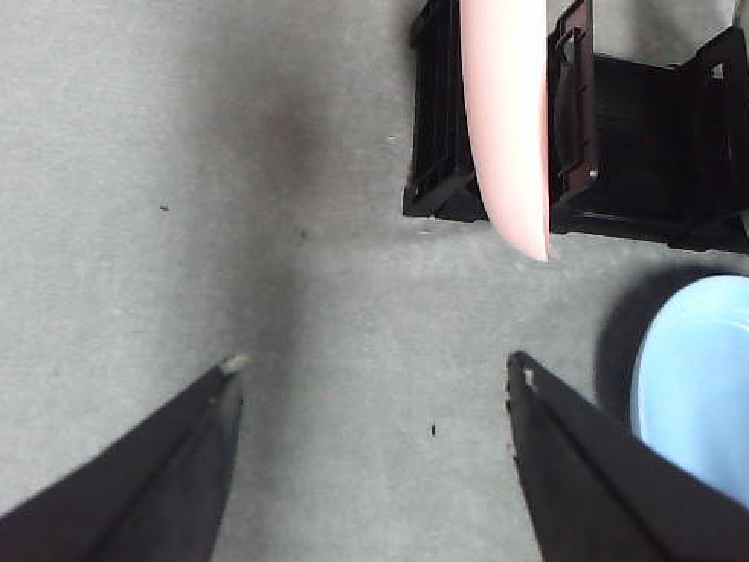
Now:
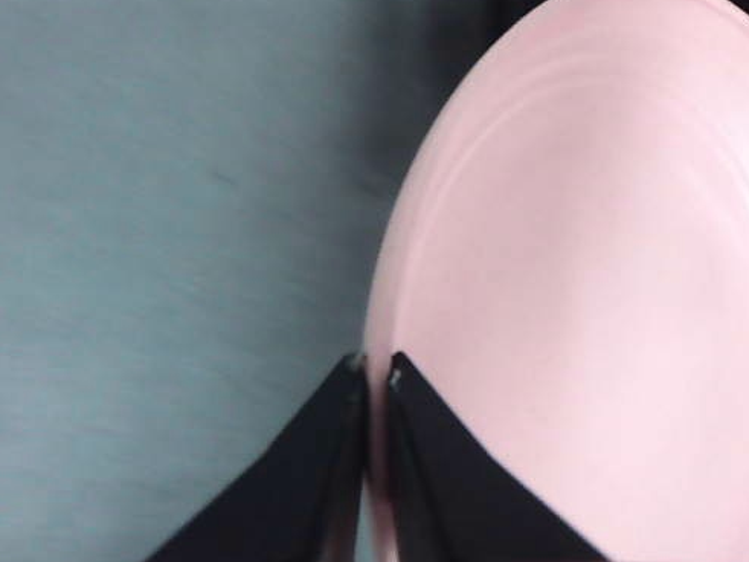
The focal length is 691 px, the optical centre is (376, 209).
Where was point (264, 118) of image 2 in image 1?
[217, 156]
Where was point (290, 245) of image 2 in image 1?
[231, 278]
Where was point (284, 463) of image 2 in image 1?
on the gripper
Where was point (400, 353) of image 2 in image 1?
on the gripper
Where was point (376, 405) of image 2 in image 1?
on the gripper
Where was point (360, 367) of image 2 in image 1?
on the gripper
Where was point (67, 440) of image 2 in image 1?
out of view
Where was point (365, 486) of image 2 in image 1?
on the gripper
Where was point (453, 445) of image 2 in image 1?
on the gripper
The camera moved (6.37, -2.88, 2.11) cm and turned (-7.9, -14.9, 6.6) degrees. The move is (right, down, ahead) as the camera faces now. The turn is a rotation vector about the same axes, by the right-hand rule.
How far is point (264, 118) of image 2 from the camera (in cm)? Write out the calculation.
Same point in image 1: (217, 156)
Lens distortion: small
With the camera's turn undone = (217, 156) rotated by (7.9, 14.9, -6.6) degrees = (388, 69)
Parallax in x = 388 - 264 = 124 px
Pixels from centre = 388 - 376 = 12 px
Depth = (focal length * move right - pixels from centre * move ahead) / parallax = (691 * 6.37 - 12 * 2.11) / 124 = (4401.67 - 25.32) / 124 = 4376.35 / 124 = 35.3 cm
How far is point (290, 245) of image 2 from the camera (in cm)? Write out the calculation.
Same point in image 1: (231, 278)
Lens distortion: small
With the camera's turn undone = (231, 278) rotated by (7.9, 14.9, -6.6) degrees = (416, 187)
Parallax in x = 416 - 290 = 126 px
Pixels from centre = 416 - 376 = 40 px
Depth = (focal length * move right - pixels from centre * move ahead) / parallax = (691 * 6.37 - 40 * 2.11) / 126 = (4401.67 - 84.4) / 126 = 4317.27 / 126 = 34.3 cm
